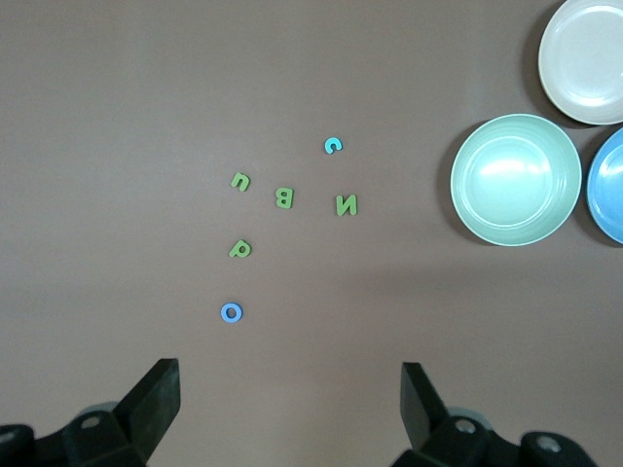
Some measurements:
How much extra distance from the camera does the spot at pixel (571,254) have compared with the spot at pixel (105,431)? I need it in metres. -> 0.501 metres farther.
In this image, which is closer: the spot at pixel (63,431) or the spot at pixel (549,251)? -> Closer: the spot at pixel (63,431)
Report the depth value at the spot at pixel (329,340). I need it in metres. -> About 0.621 metres from the camera.
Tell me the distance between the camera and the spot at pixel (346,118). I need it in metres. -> Looks like 0.580 metres.
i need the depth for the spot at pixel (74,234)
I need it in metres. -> I'd estimate 0.603 metres.
